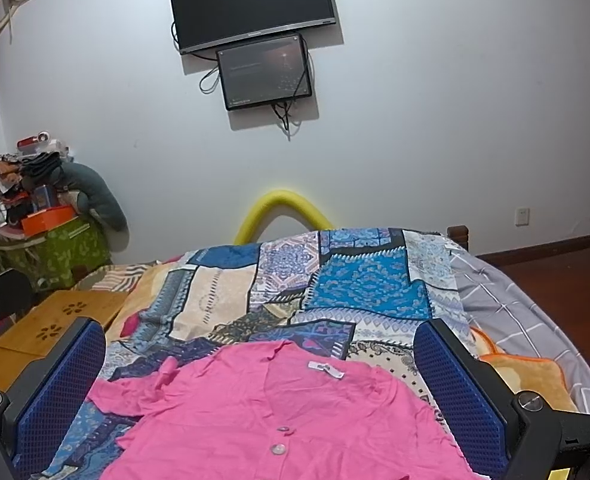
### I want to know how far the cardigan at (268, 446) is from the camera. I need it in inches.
Depth: 13.3 in.

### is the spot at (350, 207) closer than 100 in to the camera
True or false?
True.

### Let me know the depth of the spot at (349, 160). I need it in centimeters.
It's 169.0 cm away.

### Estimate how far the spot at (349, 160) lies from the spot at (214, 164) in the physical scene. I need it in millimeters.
I'd say 653 mm.

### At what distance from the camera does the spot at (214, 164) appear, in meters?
About 1.745 m from the camera.

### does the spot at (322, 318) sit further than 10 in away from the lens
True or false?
True.

